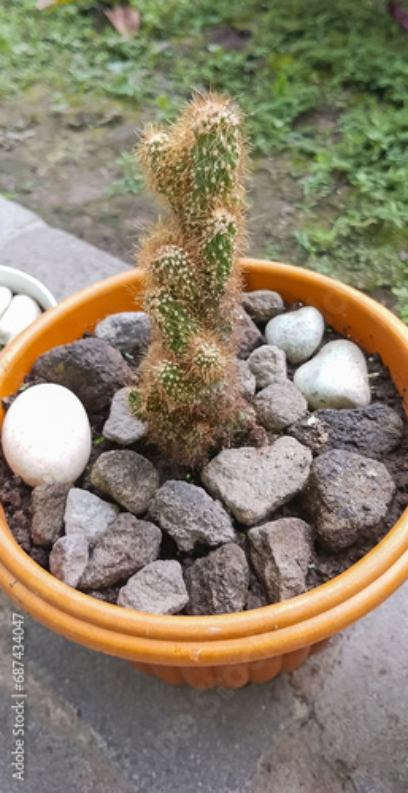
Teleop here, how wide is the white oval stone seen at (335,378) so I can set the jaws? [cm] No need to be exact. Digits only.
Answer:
3
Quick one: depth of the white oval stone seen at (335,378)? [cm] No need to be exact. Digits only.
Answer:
51
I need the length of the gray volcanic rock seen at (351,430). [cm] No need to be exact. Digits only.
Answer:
5
